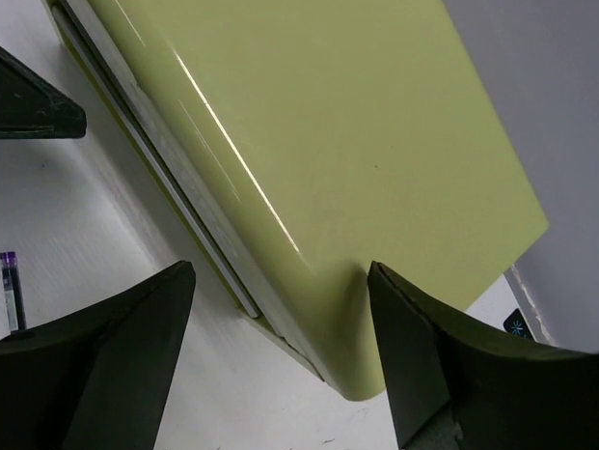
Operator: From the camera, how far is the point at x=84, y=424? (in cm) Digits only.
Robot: 7.4
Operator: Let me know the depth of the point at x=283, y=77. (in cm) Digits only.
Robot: 14.8
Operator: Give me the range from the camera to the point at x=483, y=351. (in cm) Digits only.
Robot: 6.4
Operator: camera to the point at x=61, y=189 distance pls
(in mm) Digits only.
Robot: 296
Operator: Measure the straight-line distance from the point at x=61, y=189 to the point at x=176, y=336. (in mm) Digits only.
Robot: 232
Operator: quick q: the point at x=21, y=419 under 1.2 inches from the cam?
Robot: Nope.
